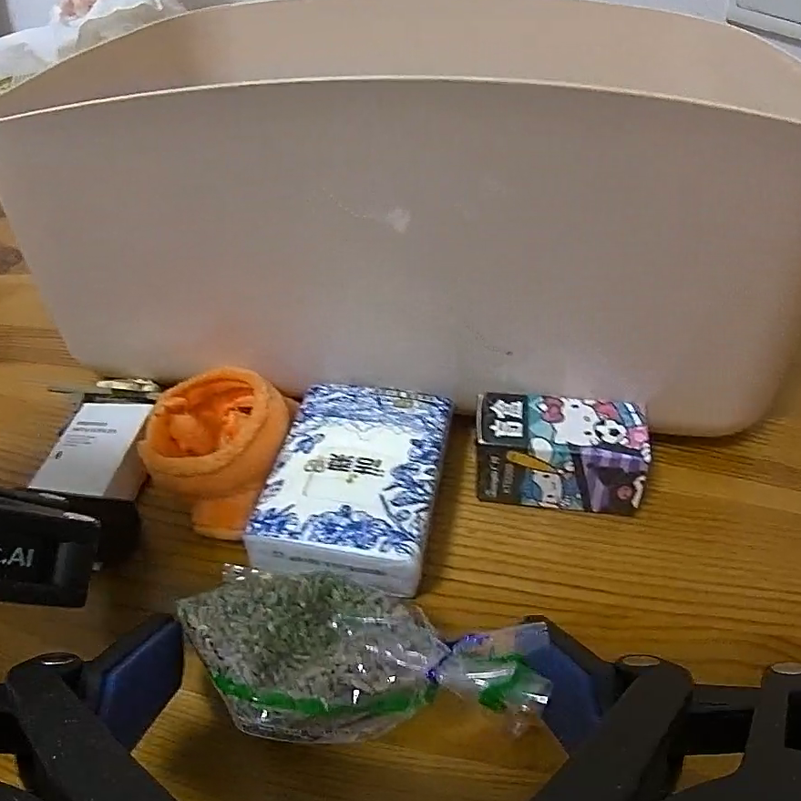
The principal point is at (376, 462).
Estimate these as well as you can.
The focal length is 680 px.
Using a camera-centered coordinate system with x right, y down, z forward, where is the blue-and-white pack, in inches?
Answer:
(-0.1, 0.2, 7.3)
